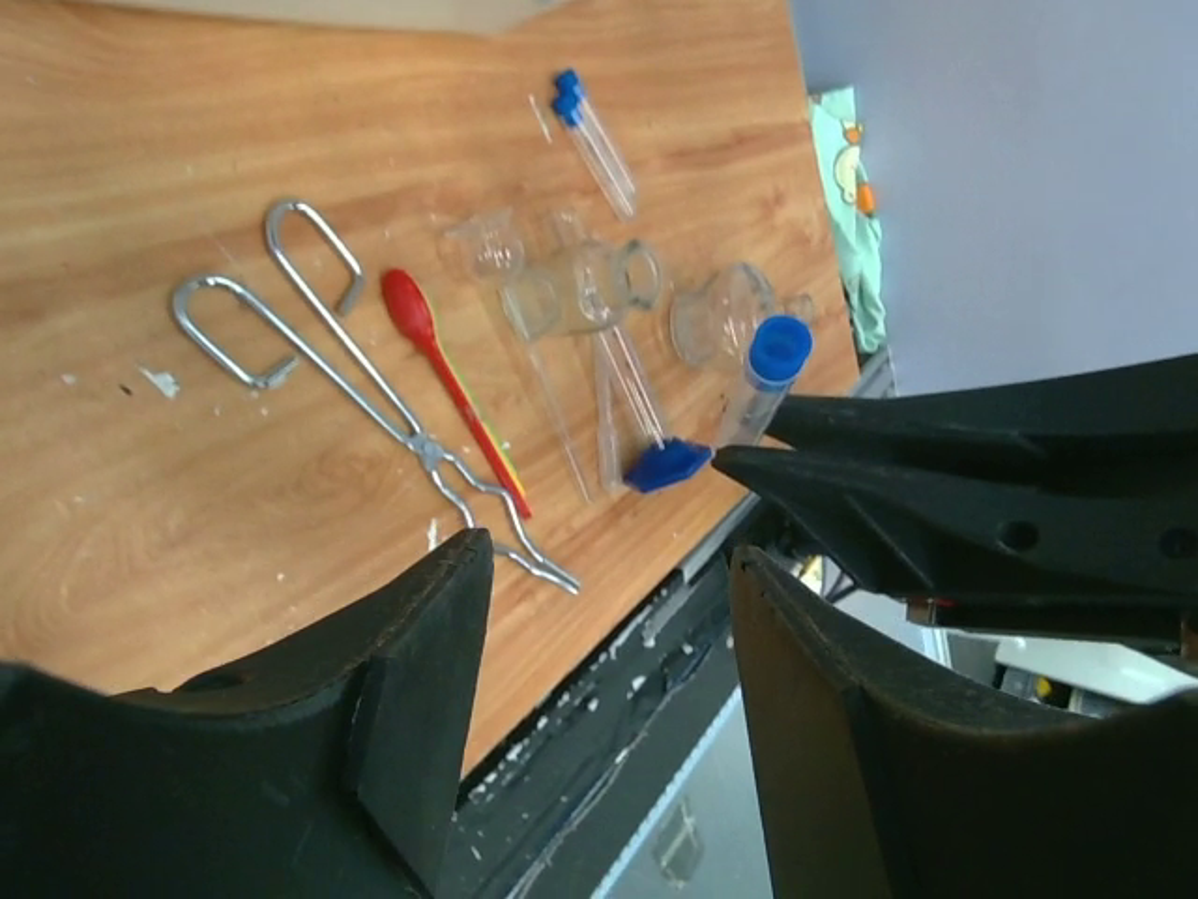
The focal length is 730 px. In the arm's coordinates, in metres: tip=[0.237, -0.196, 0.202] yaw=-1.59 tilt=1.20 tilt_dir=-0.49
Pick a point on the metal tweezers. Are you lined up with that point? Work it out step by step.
Metal tweezers: pixel (431, 454)
Going straight down, the gripper lands at: (224, 531)
Gap right in the image ~ 0.091 m
Gap up in the image ~ 0.038 m
Image right, in the arm's axes = (cos(yaw), sin(yaw)) = (cos(-1.59), sin(-1.59)) = (-0.019, -1.000)
Image up, in the arm's axes = (-sin(yaw), cos(yaw)) = (1.000, -0.019)
Move = gap right * image right + gap up * image up = 0.091 * (-0.019, -1.000) + 0.038 * (1.000, -0.019) = (0.036, -0.092) m
Target = tip + move = (0.237, -0.196) + (0.036, -0.092) = (0.273, -0.288) m
Distance to move = sqrt(0.036**2 + (-0.092)**2) = 0.099 m
Lined up (within 0.02 m)? 0.099 >= 0.02, so no
